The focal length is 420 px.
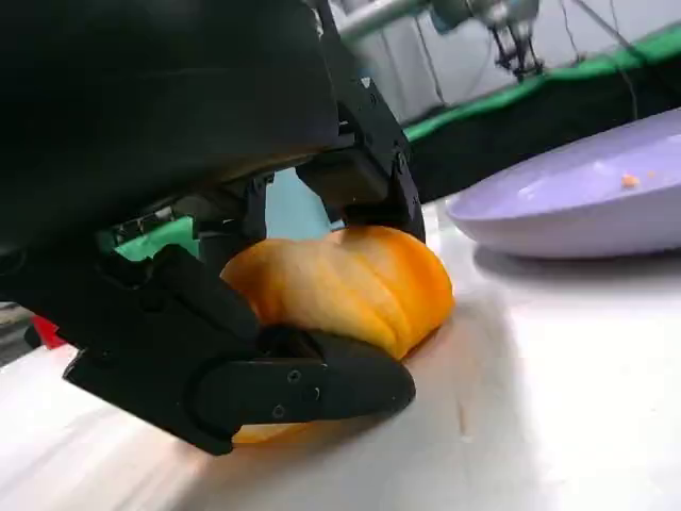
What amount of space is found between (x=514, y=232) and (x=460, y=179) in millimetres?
654

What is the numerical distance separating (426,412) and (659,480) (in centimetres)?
5.0

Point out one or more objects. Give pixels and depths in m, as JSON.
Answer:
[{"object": "orange bread roll", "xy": [341, 281], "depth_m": 0.117}]

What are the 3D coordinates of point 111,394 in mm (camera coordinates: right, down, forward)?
(-44, 26, 77)

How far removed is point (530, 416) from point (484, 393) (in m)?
0.015

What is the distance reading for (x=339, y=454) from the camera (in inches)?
4.01

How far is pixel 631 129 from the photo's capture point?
0.263 m

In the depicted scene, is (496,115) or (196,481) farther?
(496,115)

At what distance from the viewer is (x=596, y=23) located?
173.8 cm

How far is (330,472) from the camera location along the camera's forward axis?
0.318 feet

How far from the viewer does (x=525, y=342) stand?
0.118m

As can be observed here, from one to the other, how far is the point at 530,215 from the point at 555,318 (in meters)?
0.041

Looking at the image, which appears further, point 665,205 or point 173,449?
point 173,449

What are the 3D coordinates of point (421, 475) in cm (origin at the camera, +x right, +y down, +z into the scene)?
(1.5, 4.5, 8.5)

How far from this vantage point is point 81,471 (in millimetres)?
150

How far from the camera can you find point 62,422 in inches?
8.63

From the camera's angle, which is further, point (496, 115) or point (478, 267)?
point (496, 115)

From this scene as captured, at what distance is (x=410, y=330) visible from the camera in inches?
4.99
